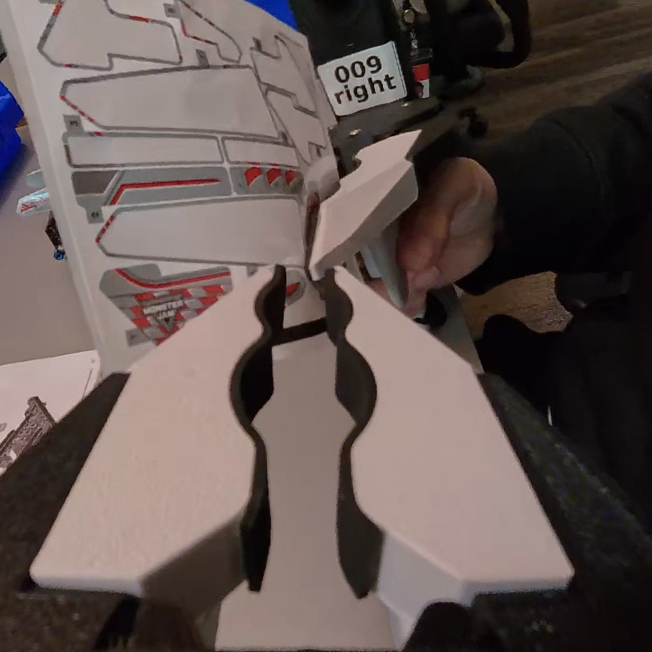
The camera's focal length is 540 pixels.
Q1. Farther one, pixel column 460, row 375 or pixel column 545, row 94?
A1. pixel column 545, row 94

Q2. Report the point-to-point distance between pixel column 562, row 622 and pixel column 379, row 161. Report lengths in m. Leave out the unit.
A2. 0.171

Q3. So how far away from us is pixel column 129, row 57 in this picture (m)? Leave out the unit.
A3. 0.135

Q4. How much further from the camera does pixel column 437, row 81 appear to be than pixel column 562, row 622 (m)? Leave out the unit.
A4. 1.171

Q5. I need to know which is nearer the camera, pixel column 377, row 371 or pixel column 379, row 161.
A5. pixel column 377, row 371

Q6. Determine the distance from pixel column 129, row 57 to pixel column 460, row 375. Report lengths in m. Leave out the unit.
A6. 0.113

